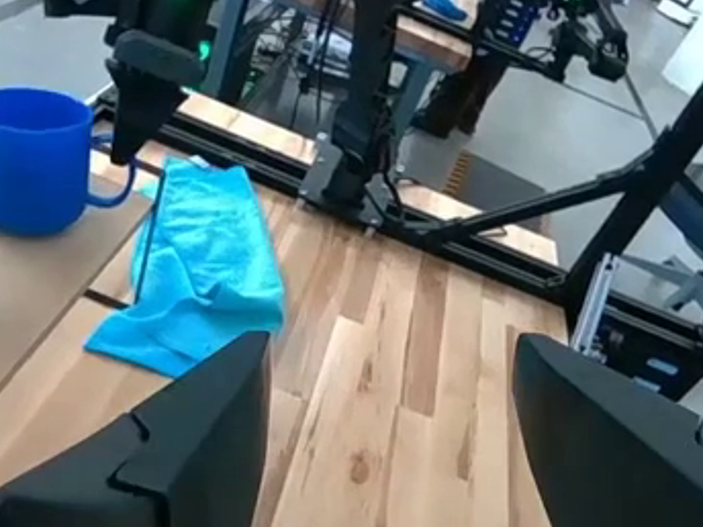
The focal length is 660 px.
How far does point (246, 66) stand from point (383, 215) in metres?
1.713

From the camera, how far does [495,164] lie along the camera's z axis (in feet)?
10.911

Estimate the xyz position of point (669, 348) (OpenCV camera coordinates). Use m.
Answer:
(0.470, 0.125, 0.983)

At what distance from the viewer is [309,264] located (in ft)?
2.806

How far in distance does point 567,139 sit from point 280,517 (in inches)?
148.24

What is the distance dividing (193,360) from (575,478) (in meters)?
0.609

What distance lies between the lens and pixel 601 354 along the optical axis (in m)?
1.001

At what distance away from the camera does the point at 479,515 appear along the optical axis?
0.649m

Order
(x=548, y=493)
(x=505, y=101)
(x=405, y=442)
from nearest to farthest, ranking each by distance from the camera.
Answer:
(x=548, y=493) → (x=405, y=442) → (x=505, y=101)

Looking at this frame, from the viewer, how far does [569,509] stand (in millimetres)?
86

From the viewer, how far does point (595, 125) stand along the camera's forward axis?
14.244 feet

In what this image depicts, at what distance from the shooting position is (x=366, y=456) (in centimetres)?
65.5

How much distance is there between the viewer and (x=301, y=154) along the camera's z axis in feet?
3.421

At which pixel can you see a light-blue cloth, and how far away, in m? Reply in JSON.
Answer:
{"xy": [197, 266], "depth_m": 0.761}

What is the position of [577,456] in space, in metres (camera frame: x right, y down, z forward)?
(0.028, 0.024, 0.083)

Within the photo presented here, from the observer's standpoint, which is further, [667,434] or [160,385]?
[160,385]

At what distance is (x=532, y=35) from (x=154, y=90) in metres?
1.741

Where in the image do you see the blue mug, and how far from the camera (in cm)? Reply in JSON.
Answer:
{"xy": [29, 154], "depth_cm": 45.6}

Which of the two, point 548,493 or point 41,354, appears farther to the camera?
point 41,354
